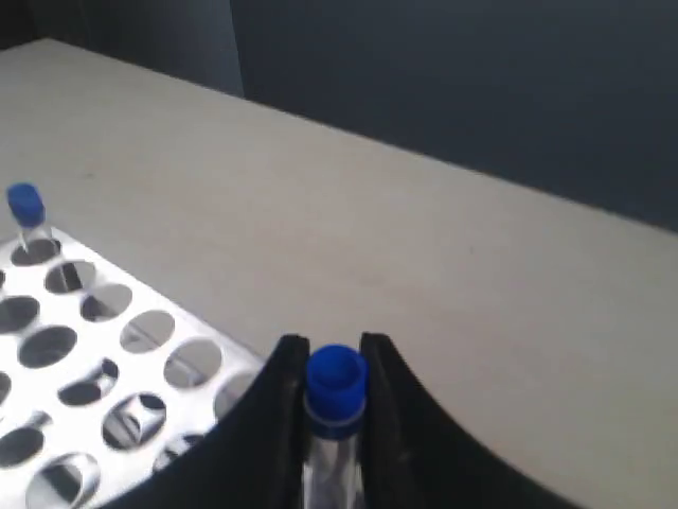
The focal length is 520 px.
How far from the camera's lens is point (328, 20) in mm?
858

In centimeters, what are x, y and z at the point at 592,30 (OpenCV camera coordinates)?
(29.3, -23.4, 60.7)

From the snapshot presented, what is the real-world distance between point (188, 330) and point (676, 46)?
599mm

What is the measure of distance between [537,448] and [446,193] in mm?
228

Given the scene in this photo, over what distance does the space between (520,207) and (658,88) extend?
0.303 m

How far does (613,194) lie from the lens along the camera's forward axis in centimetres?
67.9

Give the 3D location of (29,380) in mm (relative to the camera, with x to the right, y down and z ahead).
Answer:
(-111, 53, 190)

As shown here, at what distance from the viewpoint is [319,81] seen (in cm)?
94.3

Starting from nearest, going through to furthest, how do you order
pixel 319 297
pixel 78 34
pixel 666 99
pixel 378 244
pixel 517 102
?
pixel 319 297
pixel 378 244
pixel 666 99
pixel 517 102
pixel 78 34

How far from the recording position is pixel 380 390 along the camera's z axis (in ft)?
0.299

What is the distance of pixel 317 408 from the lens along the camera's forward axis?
0.312ft

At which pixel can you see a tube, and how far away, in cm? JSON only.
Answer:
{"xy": [337, 388], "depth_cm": 9.5}

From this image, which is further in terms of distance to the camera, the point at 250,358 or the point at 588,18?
the point at 588,18

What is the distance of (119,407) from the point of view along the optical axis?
0.181 m

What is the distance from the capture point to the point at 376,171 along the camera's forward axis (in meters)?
0.470

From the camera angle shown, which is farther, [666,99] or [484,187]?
[666,99]

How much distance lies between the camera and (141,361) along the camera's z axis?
19.3cm

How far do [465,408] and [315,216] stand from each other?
0.634 feet
